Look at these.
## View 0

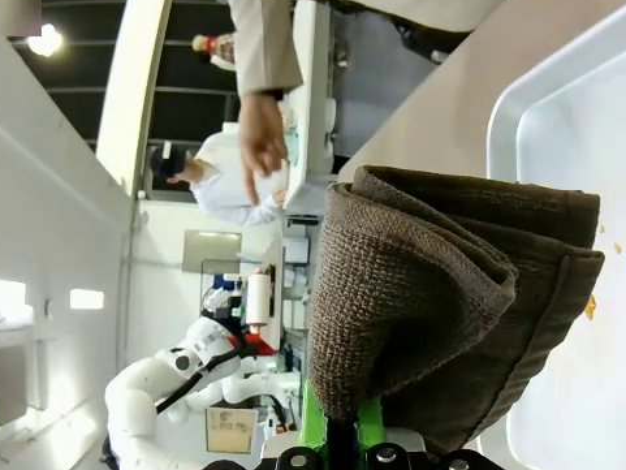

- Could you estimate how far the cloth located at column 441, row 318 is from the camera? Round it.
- ~0.1m.
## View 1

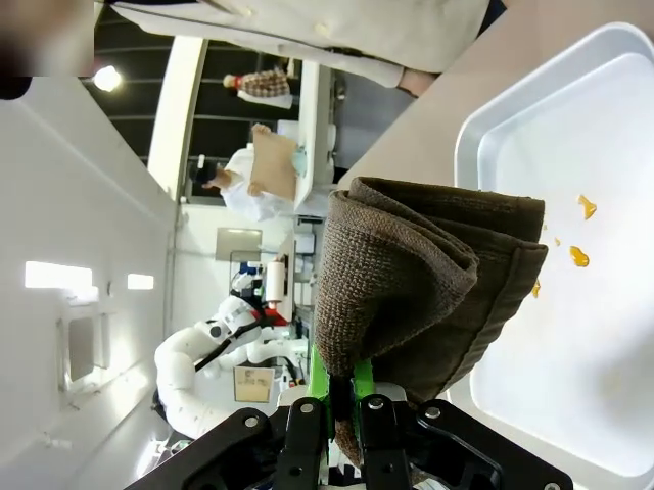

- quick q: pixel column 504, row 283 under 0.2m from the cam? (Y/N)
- Y.
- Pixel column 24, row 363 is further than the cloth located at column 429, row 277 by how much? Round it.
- ~1.6m.
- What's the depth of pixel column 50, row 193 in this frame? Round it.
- ~2.1m.
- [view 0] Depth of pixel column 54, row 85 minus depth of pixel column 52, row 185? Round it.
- ~1.8m.
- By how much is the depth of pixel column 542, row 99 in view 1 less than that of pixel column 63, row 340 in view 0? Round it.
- 3.3m.
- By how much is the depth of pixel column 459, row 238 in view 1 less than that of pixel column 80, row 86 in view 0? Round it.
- 5.2m.
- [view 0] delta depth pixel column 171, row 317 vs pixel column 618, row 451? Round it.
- ~5.2m.
